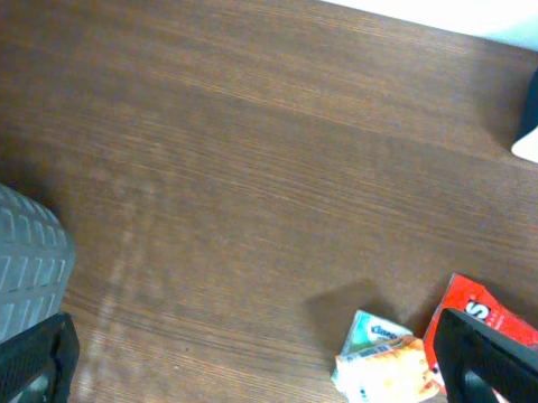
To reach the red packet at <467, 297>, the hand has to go right.
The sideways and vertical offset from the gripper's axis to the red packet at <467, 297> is 212 mm right and 176 mm down.
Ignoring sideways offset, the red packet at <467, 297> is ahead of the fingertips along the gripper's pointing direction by 217 mm.
